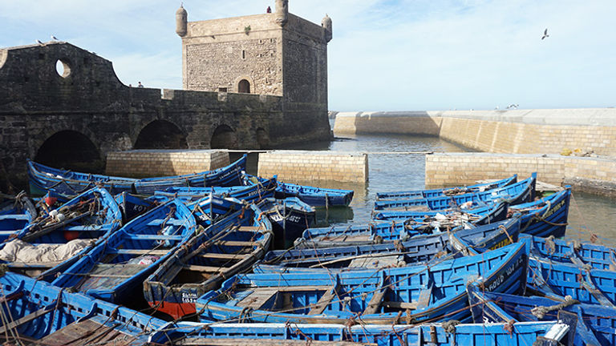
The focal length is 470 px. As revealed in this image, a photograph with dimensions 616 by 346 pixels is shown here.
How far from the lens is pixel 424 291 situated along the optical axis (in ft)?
21.5

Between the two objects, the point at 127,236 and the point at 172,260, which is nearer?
the point at 172,260

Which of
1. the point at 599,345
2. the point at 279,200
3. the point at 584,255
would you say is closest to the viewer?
the point at 599,345

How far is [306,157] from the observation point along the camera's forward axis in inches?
788

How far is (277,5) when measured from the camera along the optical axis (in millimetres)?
30812

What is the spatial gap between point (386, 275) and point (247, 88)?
96.9ft

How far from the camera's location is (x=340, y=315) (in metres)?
6.23

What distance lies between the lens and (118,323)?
6.27 meters

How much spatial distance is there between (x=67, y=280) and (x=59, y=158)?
16.6m

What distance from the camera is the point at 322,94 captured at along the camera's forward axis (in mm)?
40312

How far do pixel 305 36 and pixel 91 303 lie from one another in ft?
102

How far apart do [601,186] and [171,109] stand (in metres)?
19.5

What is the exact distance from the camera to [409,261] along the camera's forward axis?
835 cm

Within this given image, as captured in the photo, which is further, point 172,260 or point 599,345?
point 172,260

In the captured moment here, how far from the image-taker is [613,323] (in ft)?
19.2

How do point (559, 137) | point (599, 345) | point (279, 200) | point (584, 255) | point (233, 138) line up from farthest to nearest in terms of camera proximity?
point (233, 138) > point (559, 137) > point (279, 200) > point (584, 255) > point (599, 345)

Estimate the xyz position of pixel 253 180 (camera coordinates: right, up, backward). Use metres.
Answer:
(-1.92, -0.27, -16.47)

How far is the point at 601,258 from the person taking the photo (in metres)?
8.63

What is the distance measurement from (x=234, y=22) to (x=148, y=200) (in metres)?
23.0

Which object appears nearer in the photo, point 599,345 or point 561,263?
point 599,345

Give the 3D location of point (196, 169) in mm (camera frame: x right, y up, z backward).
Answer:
(-4798, 156, -20328)

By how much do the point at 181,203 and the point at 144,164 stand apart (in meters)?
10.6

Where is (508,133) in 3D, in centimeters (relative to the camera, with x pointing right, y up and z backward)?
(1199, 238, -2819)
